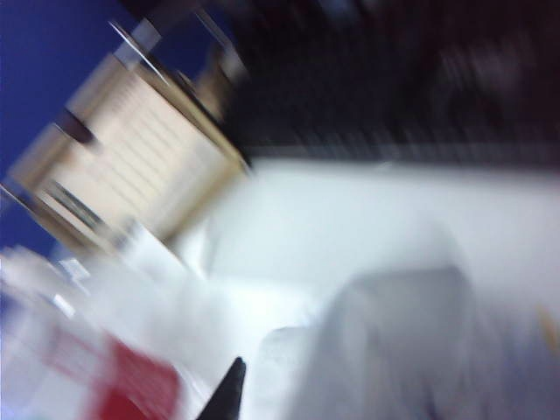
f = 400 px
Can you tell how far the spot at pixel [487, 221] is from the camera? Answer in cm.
21.4 cm
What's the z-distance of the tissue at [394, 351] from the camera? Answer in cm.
20.8 cm
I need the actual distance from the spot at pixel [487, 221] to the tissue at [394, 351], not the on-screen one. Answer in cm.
8.5 cm
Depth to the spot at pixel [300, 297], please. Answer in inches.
10.8 in
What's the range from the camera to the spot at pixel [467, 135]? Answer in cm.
20.5 cm
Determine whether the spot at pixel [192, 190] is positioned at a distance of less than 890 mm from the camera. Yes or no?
yes
